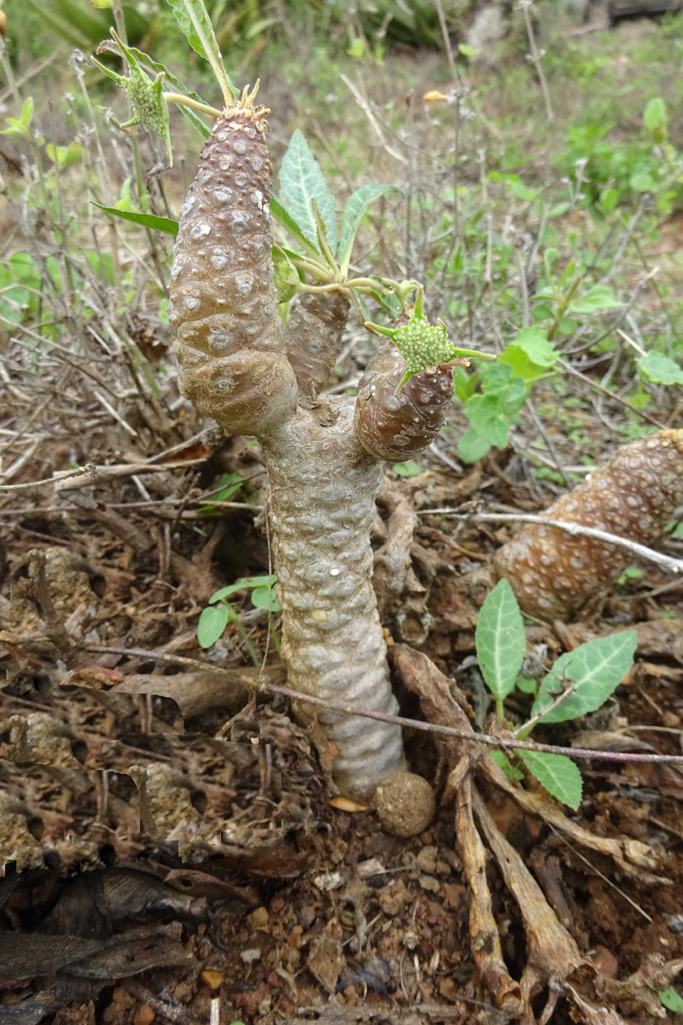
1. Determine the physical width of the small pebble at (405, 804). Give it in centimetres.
1.7
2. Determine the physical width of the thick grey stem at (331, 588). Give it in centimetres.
2.5
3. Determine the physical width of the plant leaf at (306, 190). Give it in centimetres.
1.6
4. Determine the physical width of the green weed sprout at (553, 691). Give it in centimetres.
4.4
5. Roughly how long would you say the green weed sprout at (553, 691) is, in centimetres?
6.9
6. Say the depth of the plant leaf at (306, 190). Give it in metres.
0.200
